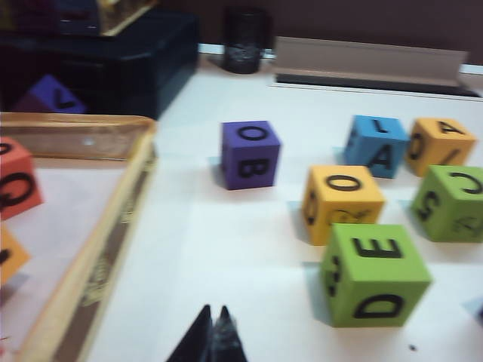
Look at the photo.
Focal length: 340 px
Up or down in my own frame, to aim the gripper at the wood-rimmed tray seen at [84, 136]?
down
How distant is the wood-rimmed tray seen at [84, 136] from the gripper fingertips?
314 mm
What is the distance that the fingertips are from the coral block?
266 mm
